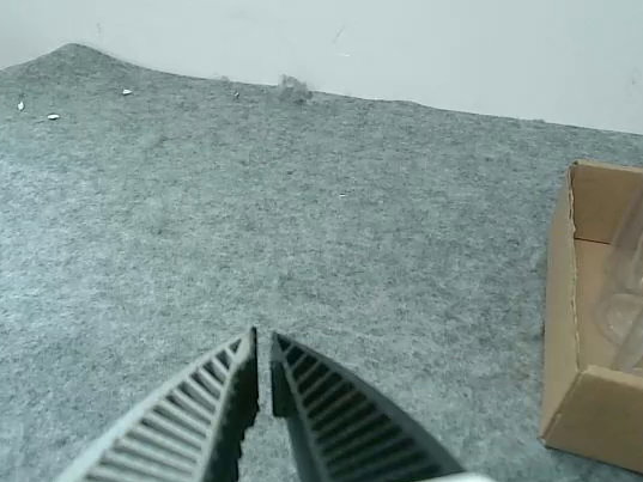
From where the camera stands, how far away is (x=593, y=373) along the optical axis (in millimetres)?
184

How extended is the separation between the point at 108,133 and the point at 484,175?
266 mm

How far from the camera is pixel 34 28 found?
0.542 metres

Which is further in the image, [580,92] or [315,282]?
[580,92]

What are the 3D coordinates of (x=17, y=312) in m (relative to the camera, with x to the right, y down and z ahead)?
(-0.149, 0.035, 0.264)

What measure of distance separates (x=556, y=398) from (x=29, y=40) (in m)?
0.582

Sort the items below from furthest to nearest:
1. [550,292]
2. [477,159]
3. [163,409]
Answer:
[477,159], [550,292], [163,409]

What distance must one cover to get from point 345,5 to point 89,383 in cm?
35.0

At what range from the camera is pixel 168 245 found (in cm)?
30.2

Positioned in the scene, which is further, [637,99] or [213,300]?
[637,99]

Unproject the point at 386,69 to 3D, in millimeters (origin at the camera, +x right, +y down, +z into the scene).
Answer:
(55, -144, 462)

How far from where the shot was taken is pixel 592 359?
248 mm

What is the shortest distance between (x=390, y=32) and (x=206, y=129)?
172 millimetres

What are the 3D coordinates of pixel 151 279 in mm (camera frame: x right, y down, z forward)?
(-89, 20, 281)

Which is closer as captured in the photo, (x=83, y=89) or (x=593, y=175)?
(x=593, y=175)

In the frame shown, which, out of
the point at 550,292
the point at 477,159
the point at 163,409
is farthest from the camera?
the point at 477,159

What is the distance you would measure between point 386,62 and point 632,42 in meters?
0.181

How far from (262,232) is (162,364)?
0.325 ft

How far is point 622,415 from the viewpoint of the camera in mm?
189

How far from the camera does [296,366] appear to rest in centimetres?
11.8

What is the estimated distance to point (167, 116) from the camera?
41.1cm

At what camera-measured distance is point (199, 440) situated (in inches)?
3.60

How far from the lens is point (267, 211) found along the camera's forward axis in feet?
1.070
